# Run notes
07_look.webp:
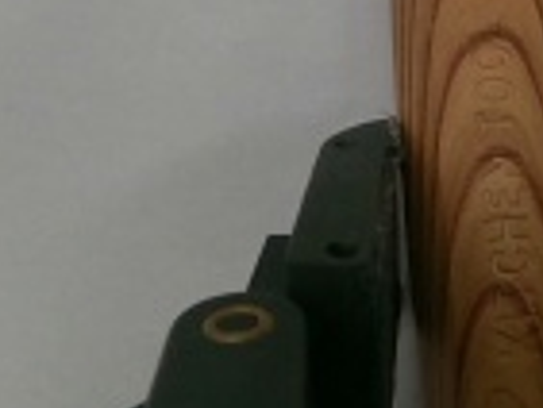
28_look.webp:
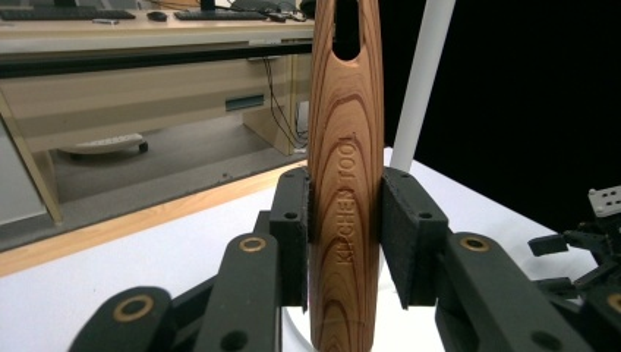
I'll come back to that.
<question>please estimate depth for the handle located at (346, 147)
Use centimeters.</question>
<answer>Roughly 9.3cm from the viewpoint.</answer>
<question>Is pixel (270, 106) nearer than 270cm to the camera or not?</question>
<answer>yep</answer>
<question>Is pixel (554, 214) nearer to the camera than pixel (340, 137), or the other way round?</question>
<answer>Pixel (340, 137) is in front.</answer>
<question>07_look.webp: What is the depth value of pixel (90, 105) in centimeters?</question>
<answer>It's 12.1cm away.</answer>
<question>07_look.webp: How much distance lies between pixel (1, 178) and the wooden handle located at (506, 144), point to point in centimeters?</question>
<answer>roughly 7.2cm</answer>
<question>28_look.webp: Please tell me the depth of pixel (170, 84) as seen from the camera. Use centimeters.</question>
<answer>Estimated at 135.4cm.</answer>
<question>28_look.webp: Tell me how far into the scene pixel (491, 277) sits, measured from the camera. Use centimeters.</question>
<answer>About 5.8cm from the camera.</answer>
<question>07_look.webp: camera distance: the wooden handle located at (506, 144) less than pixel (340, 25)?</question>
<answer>yep</answer>
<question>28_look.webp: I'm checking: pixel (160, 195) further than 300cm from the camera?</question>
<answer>nope</answer>
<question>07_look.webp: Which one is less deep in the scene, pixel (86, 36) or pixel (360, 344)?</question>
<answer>Pixel (360, 344) is the nearer one.</answer>
